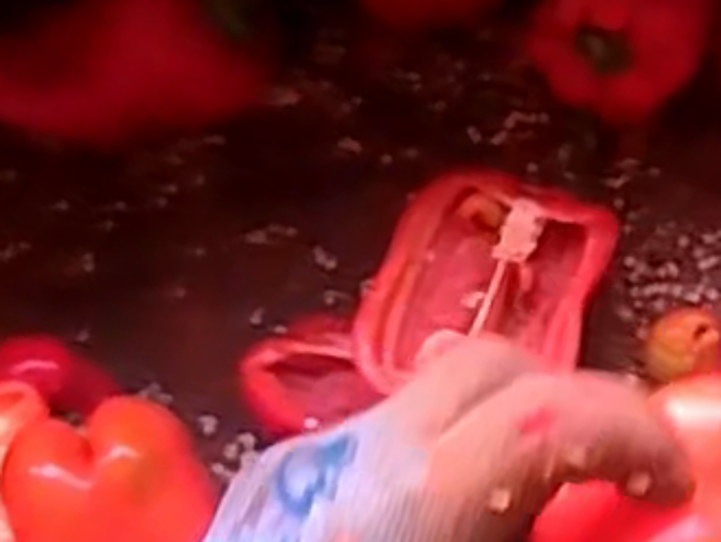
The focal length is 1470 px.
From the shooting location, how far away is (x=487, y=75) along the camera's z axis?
2.035 ft

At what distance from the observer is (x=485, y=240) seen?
0.569 metres

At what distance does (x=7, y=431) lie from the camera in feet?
1.768

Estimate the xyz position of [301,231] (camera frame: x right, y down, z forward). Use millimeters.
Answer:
(-24, -16, 609)

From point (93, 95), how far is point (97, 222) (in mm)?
72

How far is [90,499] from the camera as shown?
50.9 cm

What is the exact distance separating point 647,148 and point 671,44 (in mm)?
77

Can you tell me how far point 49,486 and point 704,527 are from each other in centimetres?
27.2

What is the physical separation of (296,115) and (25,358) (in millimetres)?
146

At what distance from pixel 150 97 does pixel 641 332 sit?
0.212 m

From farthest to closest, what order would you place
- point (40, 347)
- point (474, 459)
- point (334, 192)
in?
point (334, 192)
point (40, 347)
point (474, 459)

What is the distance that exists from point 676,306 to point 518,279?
0.073 meters

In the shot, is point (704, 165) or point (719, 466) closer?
point (719, 466)

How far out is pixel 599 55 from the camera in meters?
0.554

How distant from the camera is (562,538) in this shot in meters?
0.314

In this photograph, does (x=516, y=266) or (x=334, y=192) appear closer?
(x=516, y=266)

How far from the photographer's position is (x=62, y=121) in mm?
577

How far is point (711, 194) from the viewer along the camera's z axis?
0.606 metres

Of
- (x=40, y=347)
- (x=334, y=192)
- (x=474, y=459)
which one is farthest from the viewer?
(x=334, y=192)

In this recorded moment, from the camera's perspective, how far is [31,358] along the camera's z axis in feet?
1.801

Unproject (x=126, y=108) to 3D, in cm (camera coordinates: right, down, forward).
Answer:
(-8.8, -6.2, 57.3)

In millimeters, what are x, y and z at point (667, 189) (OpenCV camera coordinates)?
(129, -34, 608)

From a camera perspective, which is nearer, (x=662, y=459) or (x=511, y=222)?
(x=662, y=459)
